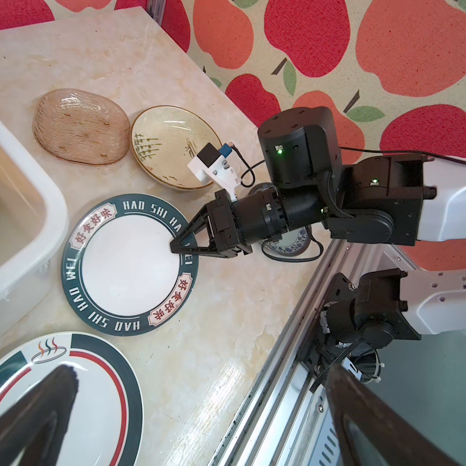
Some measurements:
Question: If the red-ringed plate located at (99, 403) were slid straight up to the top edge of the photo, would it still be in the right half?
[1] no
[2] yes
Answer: [1] no

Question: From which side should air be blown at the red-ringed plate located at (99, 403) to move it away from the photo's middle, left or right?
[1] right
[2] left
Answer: [1] right

